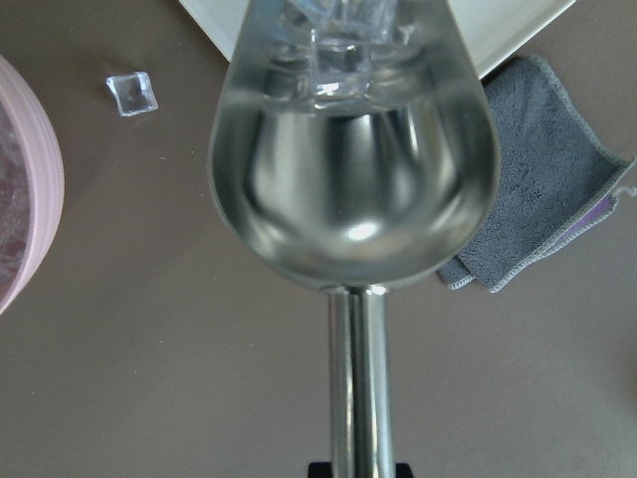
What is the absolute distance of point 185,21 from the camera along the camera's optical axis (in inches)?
11.56

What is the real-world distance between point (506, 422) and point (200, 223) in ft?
0.959

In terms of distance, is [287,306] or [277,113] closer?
[277,113]

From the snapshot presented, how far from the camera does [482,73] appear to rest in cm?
30.1

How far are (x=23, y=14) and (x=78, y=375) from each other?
0.845 feet

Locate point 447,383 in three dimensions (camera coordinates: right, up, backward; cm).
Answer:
(10.2, -11.7, -36.7)

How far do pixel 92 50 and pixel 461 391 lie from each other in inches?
14.36

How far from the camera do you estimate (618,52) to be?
30.6 centimetres

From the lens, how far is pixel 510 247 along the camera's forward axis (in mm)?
330

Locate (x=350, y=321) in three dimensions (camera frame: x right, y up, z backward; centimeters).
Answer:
(0.7, -1.9, -10.6)

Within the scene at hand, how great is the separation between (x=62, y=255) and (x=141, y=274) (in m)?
0.057

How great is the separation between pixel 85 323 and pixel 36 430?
0.350 ft

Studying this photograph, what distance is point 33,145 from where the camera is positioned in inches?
8.93

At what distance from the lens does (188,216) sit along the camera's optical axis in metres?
0.326

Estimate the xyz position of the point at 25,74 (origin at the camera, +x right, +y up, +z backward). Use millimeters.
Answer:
(-192, 107, -299)

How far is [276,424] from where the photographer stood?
0.372 meters

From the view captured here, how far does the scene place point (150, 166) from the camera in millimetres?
317

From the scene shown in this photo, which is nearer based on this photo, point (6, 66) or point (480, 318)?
point (6, 66)

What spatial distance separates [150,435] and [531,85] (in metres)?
0.387

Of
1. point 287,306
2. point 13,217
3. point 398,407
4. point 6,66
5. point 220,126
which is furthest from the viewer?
point 398,407

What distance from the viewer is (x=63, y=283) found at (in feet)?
1.106

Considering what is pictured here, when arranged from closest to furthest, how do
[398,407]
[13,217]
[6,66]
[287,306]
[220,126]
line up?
1. [220,126]
2. [6,66]
3. [13,217]
4. [287,306]
5. [398,407]

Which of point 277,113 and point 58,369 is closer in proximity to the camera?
point 277,113
